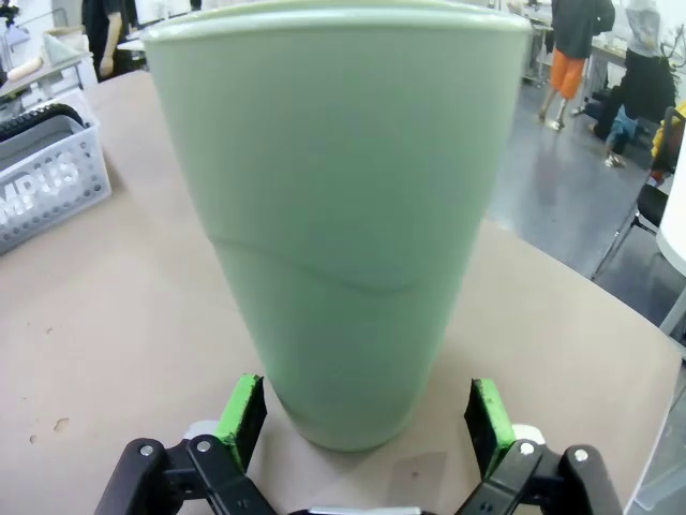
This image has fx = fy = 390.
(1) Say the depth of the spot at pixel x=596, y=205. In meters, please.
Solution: roughly 1.971 m
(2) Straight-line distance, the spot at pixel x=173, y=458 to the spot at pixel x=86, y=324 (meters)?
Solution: roughly 0.169 m
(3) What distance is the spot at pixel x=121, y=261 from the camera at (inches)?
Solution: roughly 10.1 in
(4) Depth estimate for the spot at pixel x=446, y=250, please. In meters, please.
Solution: roughly 0.087 m
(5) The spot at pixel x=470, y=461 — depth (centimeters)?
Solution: roughly 15.1 cm
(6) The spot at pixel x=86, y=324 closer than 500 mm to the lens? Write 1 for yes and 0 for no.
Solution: 1
